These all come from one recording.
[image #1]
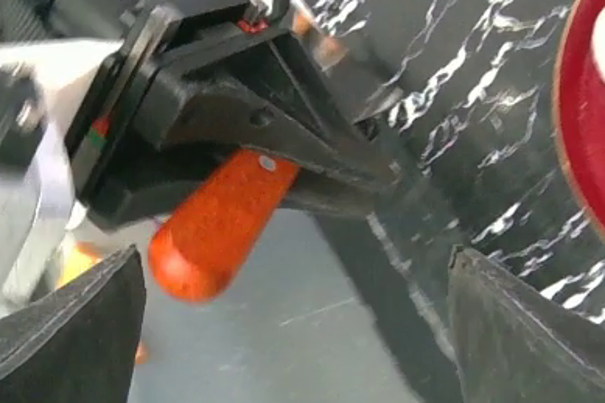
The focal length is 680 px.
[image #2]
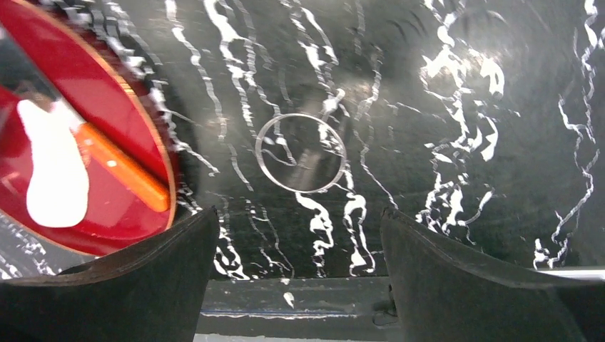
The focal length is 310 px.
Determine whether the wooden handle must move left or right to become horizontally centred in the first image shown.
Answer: Right.
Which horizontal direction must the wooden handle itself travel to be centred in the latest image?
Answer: Right.
